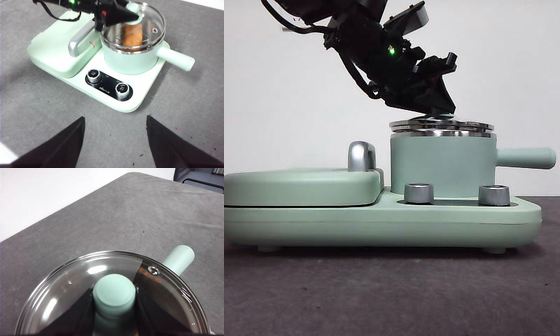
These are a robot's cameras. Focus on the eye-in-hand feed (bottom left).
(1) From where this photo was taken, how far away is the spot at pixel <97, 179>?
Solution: 62.2cm
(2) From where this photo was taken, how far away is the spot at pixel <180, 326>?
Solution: 7.0cm
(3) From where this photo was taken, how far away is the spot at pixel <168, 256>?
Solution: 23.8cm
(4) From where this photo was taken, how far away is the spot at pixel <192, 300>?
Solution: 15.9cm
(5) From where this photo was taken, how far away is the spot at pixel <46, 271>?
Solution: 36.1cm
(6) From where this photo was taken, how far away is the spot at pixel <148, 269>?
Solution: 18.5cm
